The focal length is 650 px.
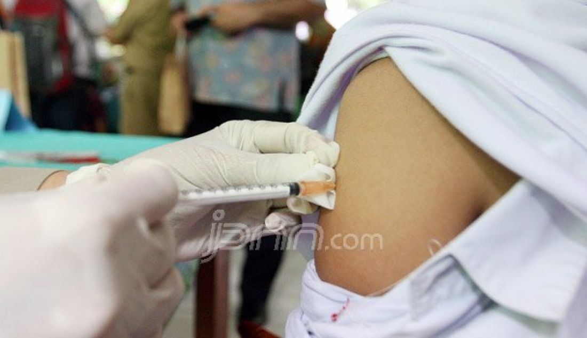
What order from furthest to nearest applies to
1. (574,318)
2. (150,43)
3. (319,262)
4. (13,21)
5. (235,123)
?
(13,21) → (150,43) → (235,123) → (319,262) → (574,318)

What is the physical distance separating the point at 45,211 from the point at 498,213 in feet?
1.40

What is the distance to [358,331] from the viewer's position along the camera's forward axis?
0.68 meters

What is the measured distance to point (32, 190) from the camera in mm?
830

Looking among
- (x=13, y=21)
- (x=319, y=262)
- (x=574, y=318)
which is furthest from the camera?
(x=13, y=21)

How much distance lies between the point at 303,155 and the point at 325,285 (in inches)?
6.3

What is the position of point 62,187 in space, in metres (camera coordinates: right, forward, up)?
(-0.19, 0.53, -0.02)

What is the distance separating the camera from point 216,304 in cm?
133

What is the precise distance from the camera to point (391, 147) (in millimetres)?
724

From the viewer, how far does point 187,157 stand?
85cm

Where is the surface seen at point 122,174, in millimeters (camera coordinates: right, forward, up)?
(-143, 543, -4)

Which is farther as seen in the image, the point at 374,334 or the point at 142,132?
the point at 142,132

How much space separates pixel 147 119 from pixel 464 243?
211 cm

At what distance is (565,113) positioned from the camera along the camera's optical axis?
67 cm

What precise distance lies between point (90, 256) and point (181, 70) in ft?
4.96

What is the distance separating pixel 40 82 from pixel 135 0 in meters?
0.86

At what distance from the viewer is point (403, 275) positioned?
0.70m

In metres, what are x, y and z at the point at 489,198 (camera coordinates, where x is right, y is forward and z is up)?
(0.21, 0.71, -0.03)

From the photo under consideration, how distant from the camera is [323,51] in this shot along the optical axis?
2408 mm

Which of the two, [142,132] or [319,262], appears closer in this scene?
[319,262]

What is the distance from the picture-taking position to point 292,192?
2.48 feet

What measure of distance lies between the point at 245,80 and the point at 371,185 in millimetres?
1071

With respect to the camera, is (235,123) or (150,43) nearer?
(235,123)
